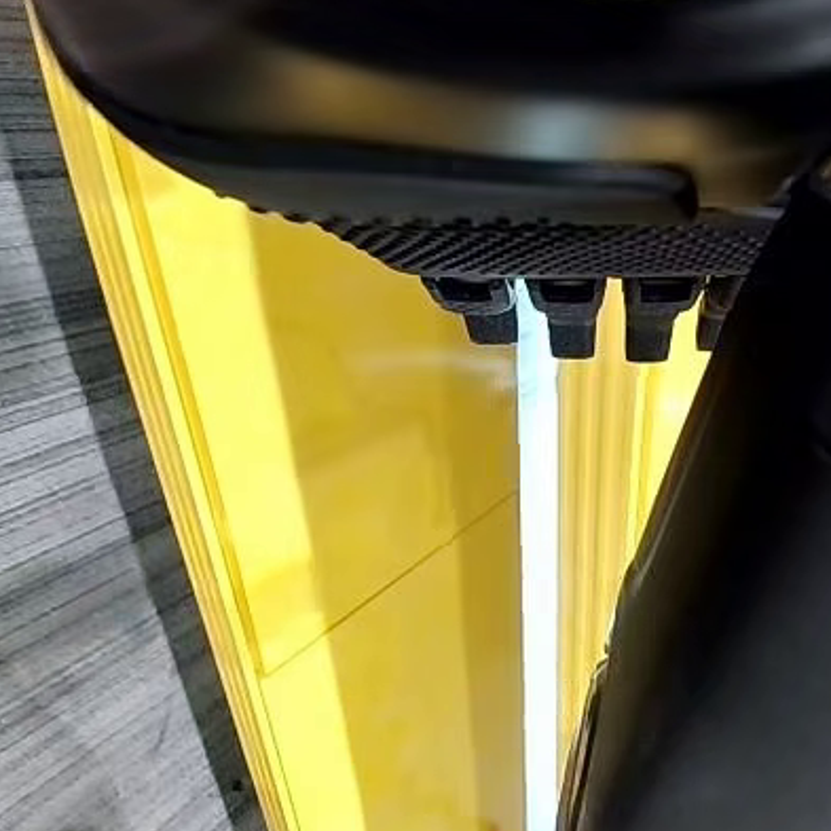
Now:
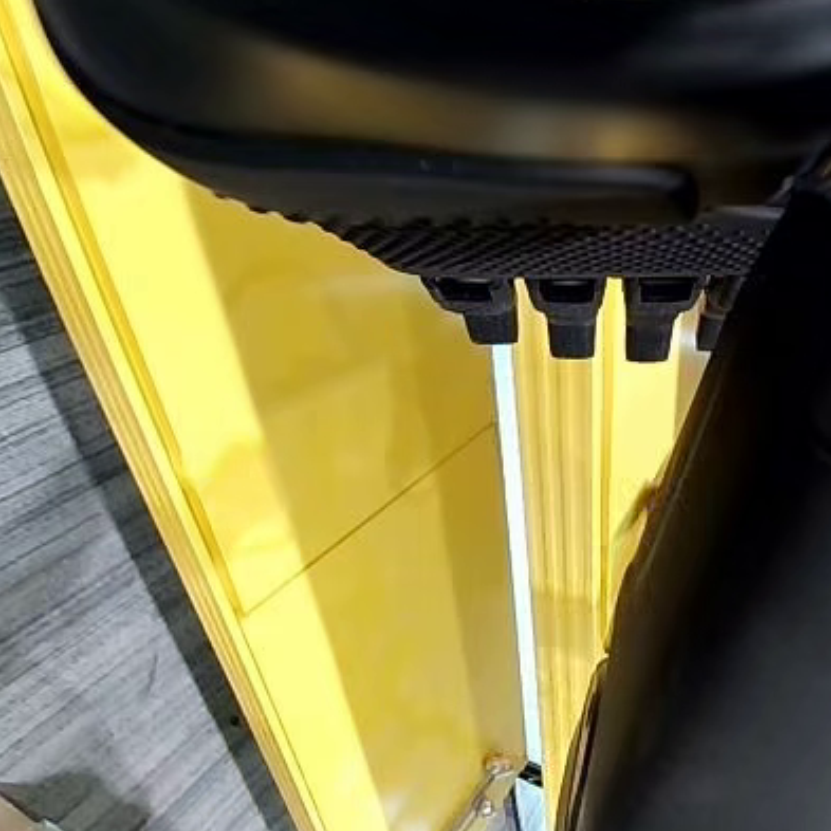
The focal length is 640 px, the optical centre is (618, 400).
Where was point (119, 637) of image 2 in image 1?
[136, 693]
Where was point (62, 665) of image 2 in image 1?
[79, 719]
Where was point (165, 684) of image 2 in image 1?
[174, 743]
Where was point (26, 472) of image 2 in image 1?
[70, 526]
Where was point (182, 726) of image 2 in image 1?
[186, 788]
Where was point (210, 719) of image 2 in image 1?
[212, 783]
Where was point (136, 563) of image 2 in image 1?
[161, 619]
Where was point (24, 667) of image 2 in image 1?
[42, 719]
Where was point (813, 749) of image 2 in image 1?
on the gripper
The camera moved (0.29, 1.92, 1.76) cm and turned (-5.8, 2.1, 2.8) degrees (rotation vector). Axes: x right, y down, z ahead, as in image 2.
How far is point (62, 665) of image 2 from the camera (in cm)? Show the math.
In image 1: (79, 719)
Lens distortion: small
Without the rotation = (79, 719) rotated by (5.8, -2.1, -2.8) degrees = (79, 676)
Parallax in x = 79 - 62 = 17 px
Pixels from centre = 79 - 618 = -539 px
Depth = (focal length × move right - pixels from centre × move ahead) / parallax = (640 × 0.29 - (-539) × 1.76) / 17 = (185.6 - (-948.64)) / 17 = 1134.24 / 17 = 66.7 cm
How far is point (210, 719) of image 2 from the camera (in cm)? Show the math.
In image 1: (212, 783)
Lens distortion: small
Without the rotation = (212, 783) rotated by (5.8, -2.1, -2.8) degrees = (219, 726)
Parallax in x = 219 - 210 = 9 px, too small to triangulate
Depth by eye ≈ 85.6 cm
